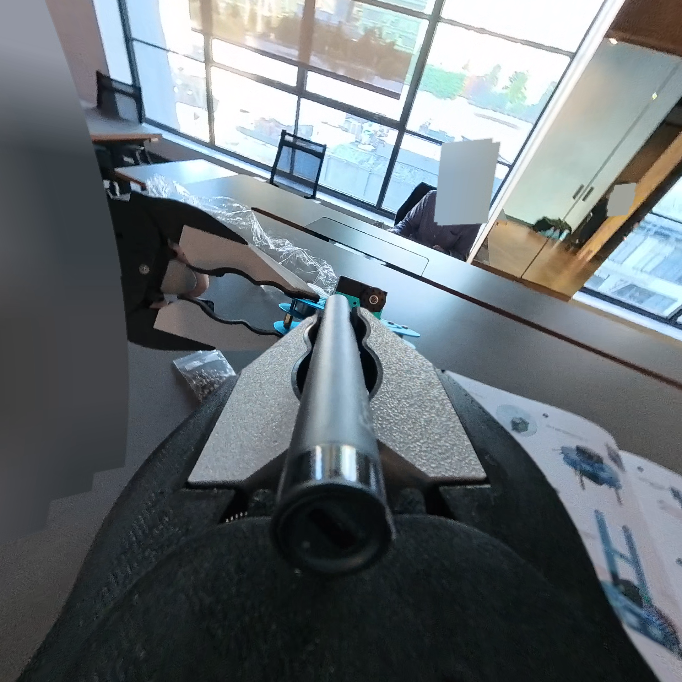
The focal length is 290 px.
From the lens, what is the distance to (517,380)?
374mm

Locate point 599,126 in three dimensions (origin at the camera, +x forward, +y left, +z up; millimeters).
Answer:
(2016, -1818, 1508)

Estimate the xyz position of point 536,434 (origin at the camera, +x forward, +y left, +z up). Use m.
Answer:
(0.296, -0.203, -0.097)

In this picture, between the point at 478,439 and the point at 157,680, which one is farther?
the point at 478,439

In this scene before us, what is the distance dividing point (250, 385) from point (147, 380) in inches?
8.70

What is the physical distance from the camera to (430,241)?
208.8 cm

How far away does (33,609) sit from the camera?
0.15m

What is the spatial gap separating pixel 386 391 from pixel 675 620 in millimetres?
304

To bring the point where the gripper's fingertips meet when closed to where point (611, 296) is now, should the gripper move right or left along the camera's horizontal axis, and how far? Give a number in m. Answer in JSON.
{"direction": "right", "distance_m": 2.931}

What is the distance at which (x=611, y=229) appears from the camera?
7.522 ft

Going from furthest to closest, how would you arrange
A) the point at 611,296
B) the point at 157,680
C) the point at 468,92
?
the point at 611,296 > the point at 468,92 > the point at 157,680

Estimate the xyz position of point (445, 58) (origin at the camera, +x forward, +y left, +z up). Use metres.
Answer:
(2.566, -0.941, 2.534)

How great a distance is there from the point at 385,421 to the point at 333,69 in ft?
13.06

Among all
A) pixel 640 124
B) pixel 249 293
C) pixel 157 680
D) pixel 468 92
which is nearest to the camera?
pixel 157 680

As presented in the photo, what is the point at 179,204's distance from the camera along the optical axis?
18.2cm

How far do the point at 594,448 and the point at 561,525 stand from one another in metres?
0.33

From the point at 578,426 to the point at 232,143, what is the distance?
4683mm

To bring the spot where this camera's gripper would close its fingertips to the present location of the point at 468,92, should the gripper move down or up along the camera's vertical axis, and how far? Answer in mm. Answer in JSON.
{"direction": "up", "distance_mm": 2279}

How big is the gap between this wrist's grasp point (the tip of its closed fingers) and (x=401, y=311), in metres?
0.30

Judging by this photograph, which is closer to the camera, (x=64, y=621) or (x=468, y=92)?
(x=64, y=621)

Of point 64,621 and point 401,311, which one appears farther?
point 401,311

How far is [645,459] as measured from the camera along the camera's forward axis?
12.61 inches

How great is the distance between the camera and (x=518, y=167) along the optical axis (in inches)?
98.19

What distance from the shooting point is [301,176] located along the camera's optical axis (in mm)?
2520

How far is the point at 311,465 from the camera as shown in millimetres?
51

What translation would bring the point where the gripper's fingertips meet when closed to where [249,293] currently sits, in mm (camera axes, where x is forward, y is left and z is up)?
(226, 120, 50)

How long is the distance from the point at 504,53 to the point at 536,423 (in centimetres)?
349.1
